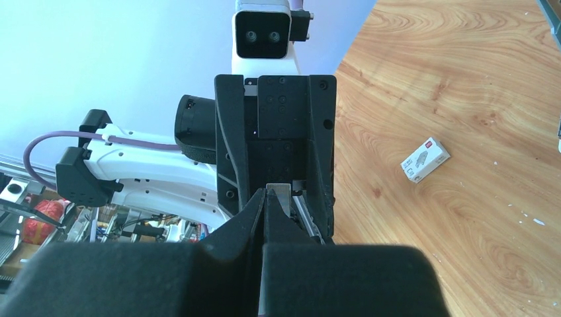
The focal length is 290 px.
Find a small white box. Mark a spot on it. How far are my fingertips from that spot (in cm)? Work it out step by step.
Where the fingertips would meet: pixel (266, 194), depth ≈ 14.9 cm
Small white box: pixel (429, 155), depth ≈ 35.5 cm
Forward = object depth - fingertip depth = 35.5 - 14.9 = 20.6 cm
Right of the fingertips ≈ 19.6 cm
Down from the fingertips ≈ -2.1 cm
Distance = sqrt(forward^2 + right^2 + down^2) = sqrt(20.6^2 + 19.6^2 + (-2.1)^2) = 28.5 cm
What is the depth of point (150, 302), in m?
0.029
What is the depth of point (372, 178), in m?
0.451
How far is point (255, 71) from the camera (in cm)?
23.0
